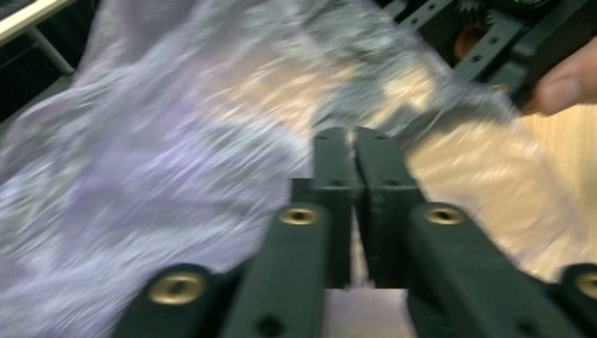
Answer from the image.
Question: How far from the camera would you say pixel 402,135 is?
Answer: I'd say 13.8 centimetres.

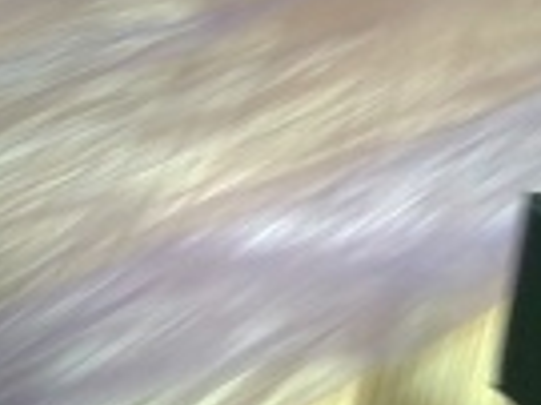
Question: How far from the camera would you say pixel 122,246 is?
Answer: I'd say 11.6 centimetres.

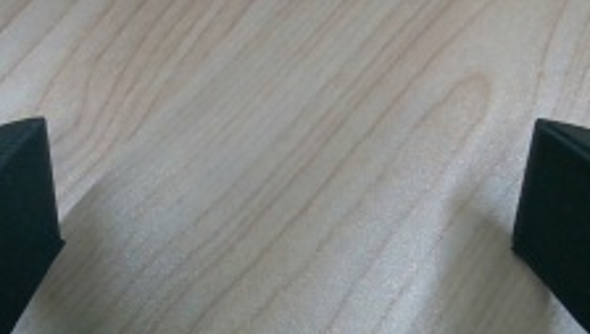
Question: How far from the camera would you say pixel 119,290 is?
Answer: I'd say 9.6 centimetres.

